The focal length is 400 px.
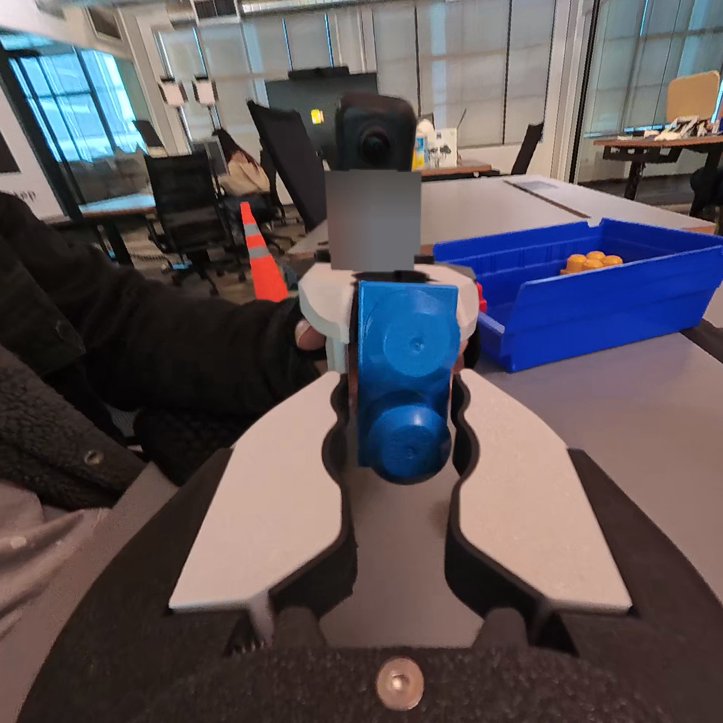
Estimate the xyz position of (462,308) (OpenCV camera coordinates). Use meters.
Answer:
(0.039, -0.019, 0.152)

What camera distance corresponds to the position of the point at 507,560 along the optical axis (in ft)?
0.206

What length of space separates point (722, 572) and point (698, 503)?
0.054m

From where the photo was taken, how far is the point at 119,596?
0.063 meters

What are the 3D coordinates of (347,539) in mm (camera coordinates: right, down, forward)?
(-2, 33, 70)

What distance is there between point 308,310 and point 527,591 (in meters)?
0.133

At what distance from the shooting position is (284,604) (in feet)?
0.204

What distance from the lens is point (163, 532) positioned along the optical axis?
0.074 m

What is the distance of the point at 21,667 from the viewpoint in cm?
21.4

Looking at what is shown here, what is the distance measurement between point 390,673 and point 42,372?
374mm

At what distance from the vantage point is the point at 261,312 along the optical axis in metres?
0.382

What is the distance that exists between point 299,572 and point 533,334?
0.391 m

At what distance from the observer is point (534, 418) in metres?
0.098

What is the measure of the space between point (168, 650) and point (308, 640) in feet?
0.064

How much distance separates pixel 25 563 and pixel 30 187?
2.227ft

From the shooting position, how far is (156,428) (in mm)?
376

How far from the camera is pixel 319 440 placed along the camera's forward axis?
0.096 meters

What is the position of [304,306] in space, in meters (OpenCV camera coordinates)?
(-0.023, -0.022, 0.179)
